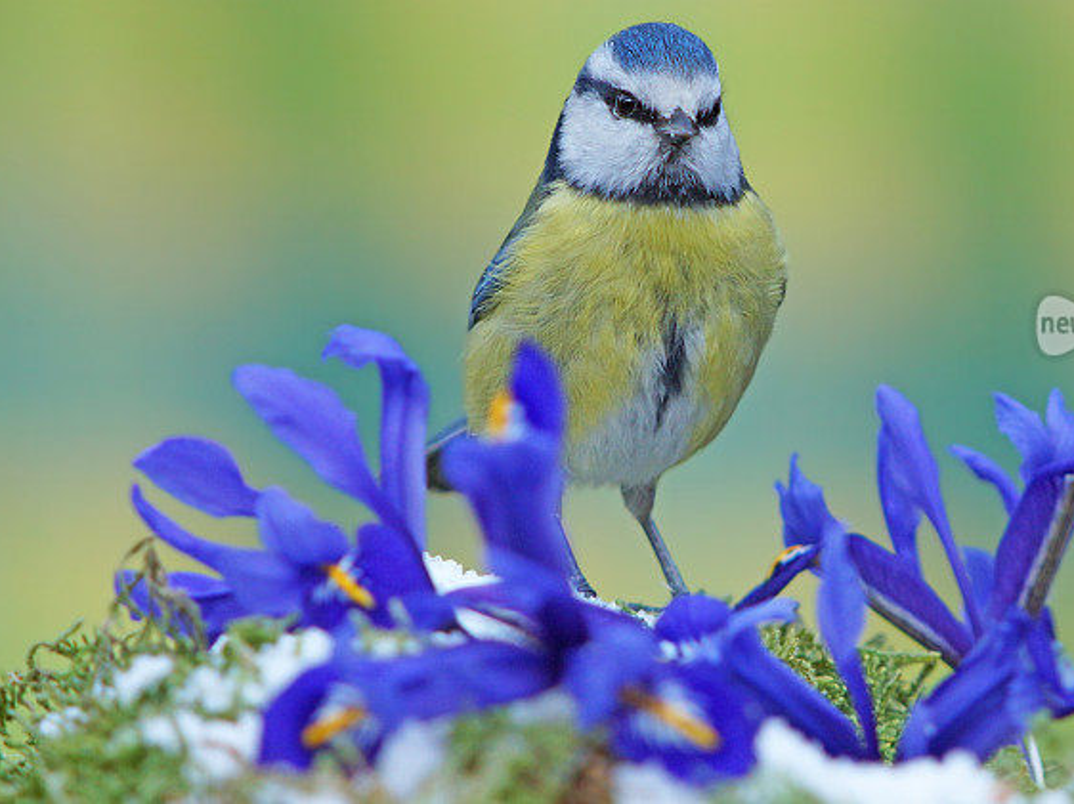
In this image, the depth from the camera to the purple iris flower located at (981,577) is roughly 0.392 m.
